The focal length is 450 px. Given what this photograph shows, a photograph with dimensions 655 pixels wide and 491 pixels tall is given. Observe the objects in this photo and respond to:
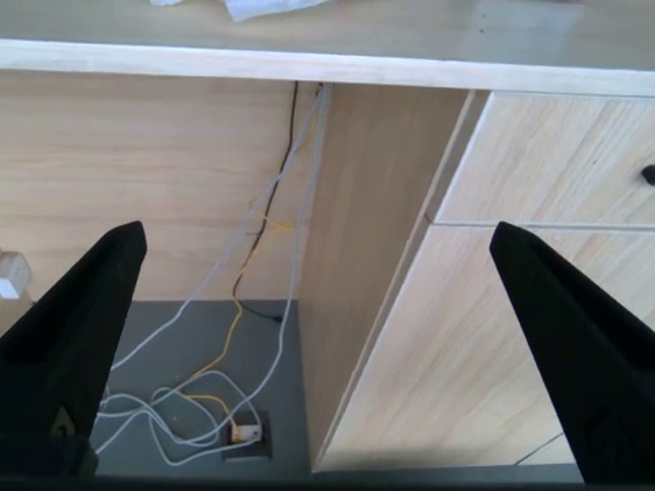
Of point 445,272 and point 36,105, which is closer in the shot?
point 445,272

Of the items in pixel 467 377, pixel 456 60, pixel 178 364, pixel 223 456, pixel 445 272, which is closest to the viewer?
pixel 456 60

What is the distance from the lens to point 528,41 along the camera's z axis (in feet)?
1.075

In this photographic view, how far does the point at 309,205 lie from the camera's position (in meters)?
1.029

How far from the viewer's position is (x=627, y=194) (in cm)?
40.0

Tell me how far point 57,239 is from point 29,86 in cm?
39.2

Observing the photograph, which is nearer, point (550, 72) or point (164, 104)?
point (550, 72)

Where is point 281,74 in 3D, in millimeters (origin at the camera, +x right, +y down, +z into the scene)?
(-27, -102, 275)

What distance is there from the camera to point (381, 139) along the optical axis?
0.540 metres

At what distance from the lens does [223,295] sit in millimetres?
1246

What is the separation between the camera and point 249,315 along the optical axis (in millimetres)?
1235

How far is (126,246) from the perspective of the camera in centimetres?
11.1

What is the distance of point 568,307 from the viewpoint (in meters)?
0.102

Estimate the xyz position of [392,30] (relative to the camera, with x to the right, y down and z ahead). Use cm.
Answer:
(4.3, -14.2, 31.1)

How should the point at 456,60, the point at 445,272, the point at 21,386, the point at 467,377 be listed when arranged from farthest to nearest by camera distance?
the point at 467,377
the point at 445,272
the point at 456,60
the point at 21,386

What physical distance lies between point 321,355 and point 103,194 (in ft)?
1.875

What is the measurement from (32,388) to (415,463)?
0.971 metres

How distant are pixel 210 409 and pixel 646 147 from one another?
98.4 cm

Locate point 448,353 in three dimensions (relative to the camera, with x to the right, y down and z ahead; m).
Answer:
(0.150, 0.136, 0.588)

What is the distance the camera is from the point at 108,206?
38.57 inches

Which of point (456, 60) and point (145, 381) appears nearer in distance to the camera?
point (456, 60)

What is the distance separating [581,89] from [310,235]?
758 millimetres

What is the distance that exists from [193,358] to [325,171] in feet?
1.981
